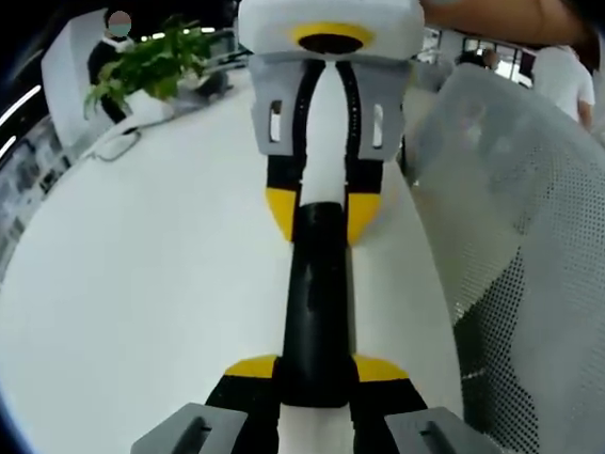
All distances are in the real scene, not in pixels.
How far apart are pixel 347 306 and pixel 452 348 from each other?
0.082 meters

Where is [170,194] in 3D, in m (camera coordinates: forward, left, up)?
(0.257, 0.172, 0.044)

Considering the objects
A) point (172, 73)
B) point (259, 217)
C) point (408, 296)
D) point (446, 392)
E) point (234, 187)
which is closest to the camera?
point (446, 392)

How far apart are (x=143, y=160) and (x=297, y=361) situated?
44.2cm

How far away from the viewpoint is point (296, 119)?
0.407 feet

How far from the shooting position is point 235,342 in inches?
5.35

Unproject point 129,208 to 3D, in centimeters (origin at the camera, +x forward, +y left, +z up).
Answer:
(25.2, 24.6, 3.0)

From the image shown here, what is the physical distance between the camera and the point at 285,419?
0.099 meters

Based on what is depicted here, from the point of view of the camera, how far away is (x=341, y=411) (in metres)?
0.099

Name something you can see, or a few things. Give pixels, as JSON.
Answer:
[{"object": "grey mesh chair", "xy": [541, 278]}]

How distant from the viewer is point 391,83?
0.103 meters

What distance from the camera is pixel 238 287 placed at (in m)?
0.164

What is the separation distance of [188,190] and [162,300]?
5.72 inches

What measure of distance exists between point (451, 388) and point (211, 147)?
407 millimetres

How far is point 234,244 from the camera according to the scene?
0.634 feet

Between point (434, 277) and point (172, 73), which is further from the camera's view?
point (172, 73)

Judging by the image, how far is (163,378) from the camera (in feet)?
0.381

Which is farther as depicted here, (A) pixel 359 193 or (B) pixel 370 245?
(B) pixel 370 245
